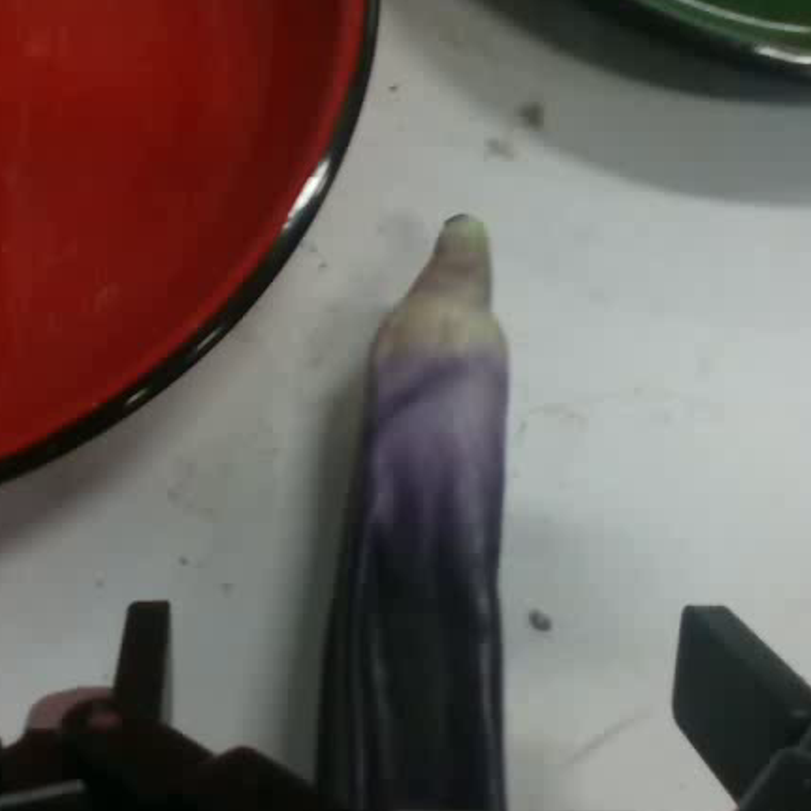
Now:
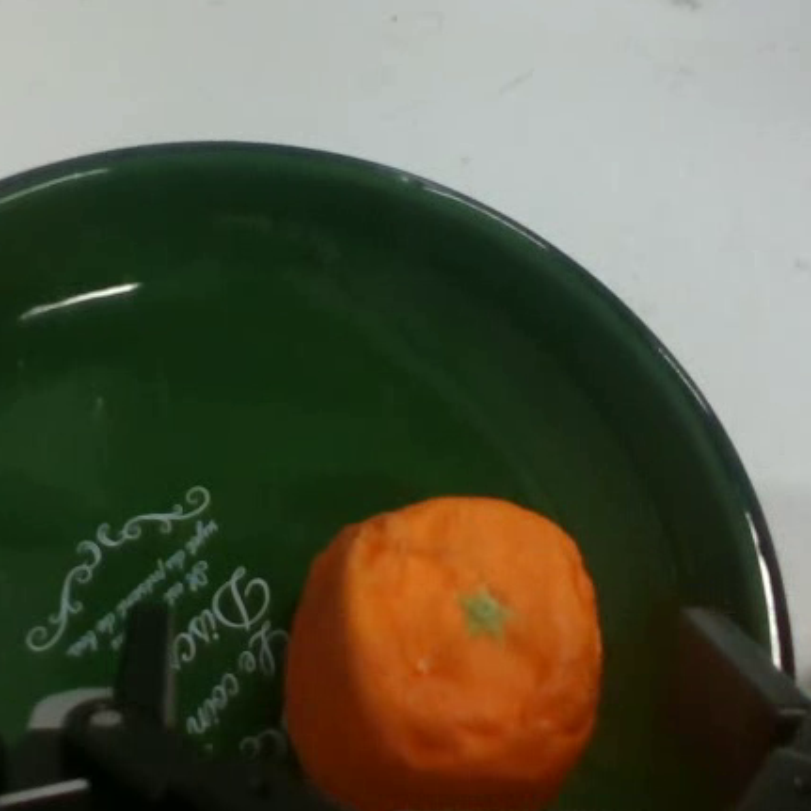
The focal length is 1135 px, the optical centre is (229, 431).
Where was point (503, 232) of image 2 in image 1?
out of view
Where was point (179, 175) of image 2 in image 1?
out of view
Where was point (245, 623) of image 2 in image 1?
out of view
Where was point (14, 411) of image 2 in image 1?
out of view
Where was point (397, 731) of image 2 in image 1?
out of view
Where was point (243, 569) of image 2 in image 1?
out of view
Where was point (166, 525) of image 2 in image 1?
out of view
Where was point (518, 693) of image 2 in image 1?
out of view
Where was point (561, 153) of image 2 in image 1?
out of view
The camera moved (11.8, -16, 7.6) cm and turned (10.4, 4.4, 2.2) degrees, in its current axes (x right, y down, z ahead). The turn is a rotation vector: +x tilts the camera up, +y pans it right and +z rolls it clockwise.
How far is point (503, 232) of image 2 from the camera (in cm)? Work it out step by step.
Same point in image 1: out of view, so can't triangulate
Depth: about 25.9 cm
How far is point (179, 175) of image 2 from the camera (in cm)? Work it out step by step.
Same point in image 1: out of view, so can't triangulate
Depth: about 26.6 cm
